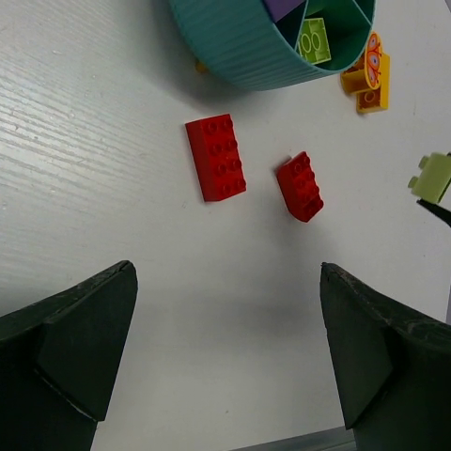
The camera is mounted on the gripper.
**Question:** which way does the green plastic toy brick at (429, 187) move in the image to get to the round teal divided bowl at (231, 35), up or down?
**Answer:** up

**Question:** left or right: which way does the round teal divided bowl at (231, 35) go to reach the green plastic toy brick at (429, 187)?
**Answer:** right

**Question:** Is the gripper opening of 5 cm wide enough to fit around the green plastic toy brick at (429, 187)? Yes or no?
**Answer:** yes

